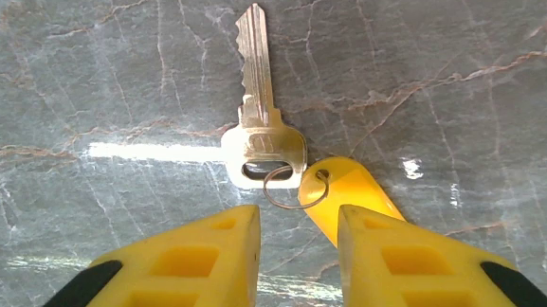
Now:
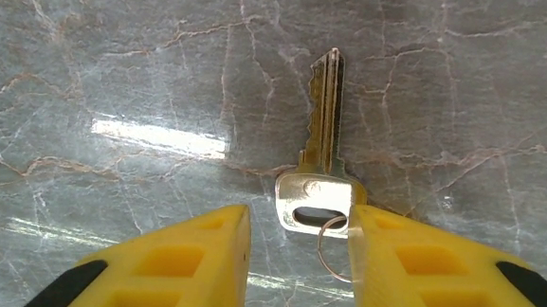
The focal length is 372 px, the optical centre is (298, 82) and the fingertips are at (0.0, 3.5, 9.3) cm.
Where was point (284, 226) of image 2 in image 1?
[237, 186]
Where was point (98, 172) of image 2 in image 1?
[56, 155]
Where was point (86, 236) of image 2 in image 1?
[53, 222]
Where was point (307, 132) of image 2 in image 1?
[243, 87]
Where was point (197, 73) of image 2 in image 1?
[135, 44]
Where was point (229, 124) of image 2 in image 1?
[171, 90]
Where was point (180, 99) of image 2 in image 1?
[123, 71]
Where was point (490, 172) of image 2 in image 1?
[417, 106]
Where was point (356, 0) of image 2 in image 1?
out of view
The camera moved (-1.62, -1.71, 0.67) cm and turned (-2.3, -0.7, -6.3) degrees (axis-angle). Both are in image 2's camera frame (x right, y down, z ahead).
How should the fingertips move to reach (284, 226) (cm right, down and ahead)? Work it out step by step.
In image 1: (237, 186)
Lens distortion: small
With the camera's turn undone = (237, 186) rotated by (2.3, 0.7, 6.3) degrees = (232, 163)
Disparity in y = 163 - 226 = -63 px
Pixels from centre = 163 - 82 = 81 px
Depth = (focal length * move down - pixels from centre * move ahead) / disparity = (372 * (-1.71) - 81 * 0.67) / (-63) = (-636.12 - 54.27) / (-63) = -690.39 / (-63) = 11.0 cm
Right of the camera = (x - centre x) * depth / focal length = (284 - 298) * 11.0 / 372 = -0.4 cm
Down from the camera = (y - centre y) * depth / focal length = (226 - 82) * 11.0 / 372 = 4.3 cm
From the fingertips = (right, down, depth) - fingertips = (-0.4, 4.3, 11.0) - (0.0, 3.5, 9.3) = (-0.4, 0.8, 1.7) cm
Between the fingers? maybe
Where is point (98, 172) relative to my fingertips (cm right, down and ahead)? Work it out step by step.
In image 1: (56, 155)
Lens distortion: small
With the camera's turn undone = (56, 155) rotated by (2.3, 0.7, 6.3) degrees = (58, 113)
Disparity in y = 113 - 172 = -59 px
Pixels from centre = 113 - 82 = 31 px
Depth = (focal length * move down - pixels from centre * move ahead) / disparity = (372 * (-1.71) - 31 * 0.67) / (-59) = (-636.12 - 20.77) / (-59) = -656.89 / (-59) = 11.1 cm
Right of the camera = (x - centre x) * depth / focal length = (98 - 298) * 11.1 / 372 = -6.0 cm
Down from the camera = (y - centre y) * depth / focal length = (172 - 82) * 11.1 / 372 = 2.7 cm
From the fingertips = (right, down, depth) - fingertips = (-6.0, 2.7, 11.1) - (0.0, 3.5, 9.3) = (-6.0, -0.8, 1.8) cm
Between the fingers? no
